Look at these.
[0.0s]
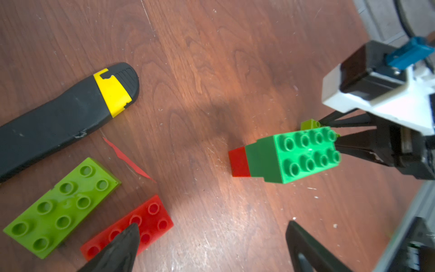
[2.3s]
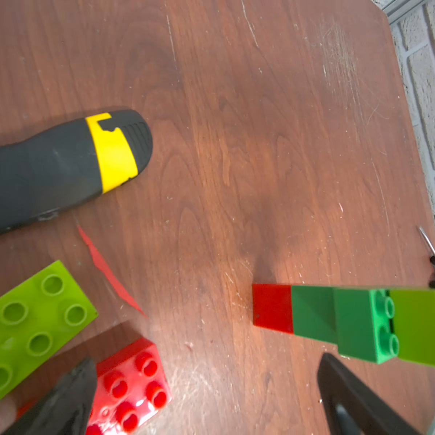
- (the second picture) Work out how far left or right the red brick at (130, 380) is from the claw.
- Maybe 1.6 in to the left.
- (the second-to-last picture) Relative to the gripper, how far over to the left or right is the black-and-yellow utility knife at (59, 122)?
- Just about 5.0 in to the left.
